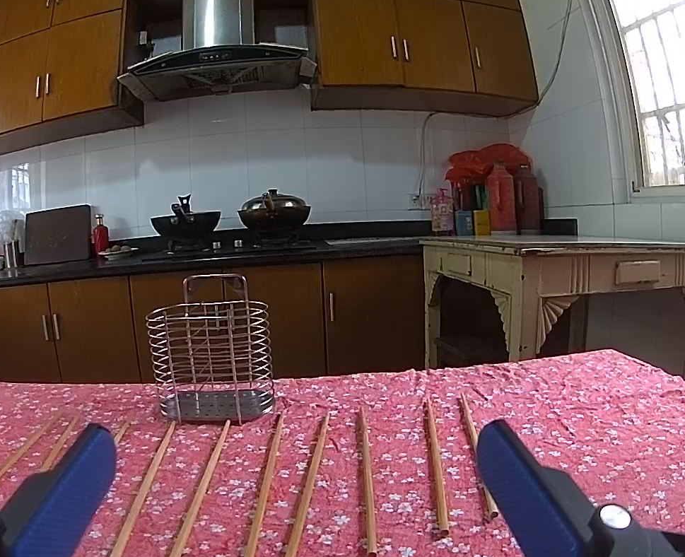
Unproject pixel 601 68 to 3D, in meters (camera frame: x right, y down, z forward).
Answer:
(1.133, -0.911, 1.473)

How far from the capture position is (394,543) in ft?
0.896

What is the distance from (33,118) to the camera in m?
1.582

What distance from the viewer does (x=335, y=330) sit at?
5.569 ft

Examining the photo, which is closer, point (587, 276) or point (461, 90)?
point (587, 276)

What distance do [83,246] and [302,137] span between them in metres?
1.273

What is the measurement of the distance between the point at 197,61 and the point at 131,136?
0.668 meters

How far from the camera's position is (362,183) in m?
2.231

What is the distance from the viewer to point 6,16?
58.01 inches

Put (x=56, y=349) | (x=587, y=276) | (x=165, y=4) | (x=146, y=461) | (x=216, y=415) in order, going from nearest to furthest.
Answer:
(x=146, y=461) → (x=216, y=415) → (x=587, y=276) → (x=56, y=349) → (x=165, y=4)

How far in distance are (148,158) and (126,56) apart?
0.569 meters

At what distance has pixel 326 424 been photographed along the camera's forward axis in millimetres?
477

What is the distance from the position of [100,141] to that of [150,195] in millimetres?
442

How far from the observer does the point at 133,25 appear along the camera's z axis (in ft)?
5.694

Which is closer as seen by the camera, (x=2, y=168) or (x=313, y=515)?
(x=313, y=515)

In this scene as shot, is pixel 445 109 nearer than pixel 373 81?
No

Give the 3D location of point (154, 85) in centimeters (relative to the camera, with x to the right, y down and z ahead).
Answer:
(-86.4, -93.2, 178.1)

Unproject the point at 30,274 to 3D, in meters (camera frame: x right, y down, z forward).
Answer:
(-1.339, -0.039, 1.531)

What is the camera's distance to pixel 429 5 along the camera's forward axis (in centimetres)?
181.8

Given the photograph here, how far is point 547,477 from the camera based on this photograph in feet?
0.269

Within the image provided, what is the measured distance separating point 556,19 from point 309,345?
1926 millimetres

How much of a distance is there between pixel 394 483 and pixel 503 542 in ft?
0.391

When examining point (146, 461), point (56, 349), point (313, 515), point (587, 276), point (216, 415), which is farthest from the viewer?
point (56, 349)
